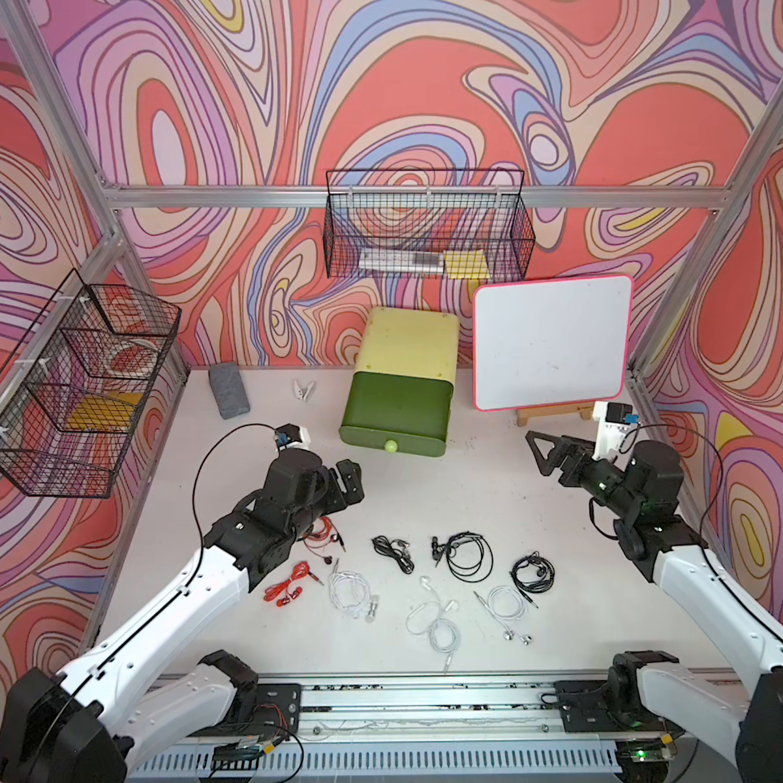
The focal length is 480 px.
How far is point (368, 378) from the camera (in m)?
0.931
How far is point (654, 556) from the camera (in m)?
0.591
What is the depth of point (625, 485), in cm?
65.9
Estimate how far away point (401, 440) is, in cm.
86.9
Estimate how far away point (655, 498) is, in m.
0.623
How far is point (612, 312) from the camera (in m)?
1.020
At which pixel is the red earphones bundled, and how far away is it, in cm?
(301, 569), 88.4 cm
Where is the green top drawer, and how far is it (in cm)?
(400, 412), 94.0 cm
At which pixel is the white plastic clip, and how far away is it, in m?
(299, 394), 1.142 m
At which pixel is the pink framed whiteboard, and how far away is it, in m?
(546, 342), 1.027 m
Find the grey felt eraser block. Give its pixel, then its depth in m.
(226, 379), 1.166 m
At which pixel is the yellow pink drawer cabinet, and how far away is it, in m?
(399, 340), 0.973 m
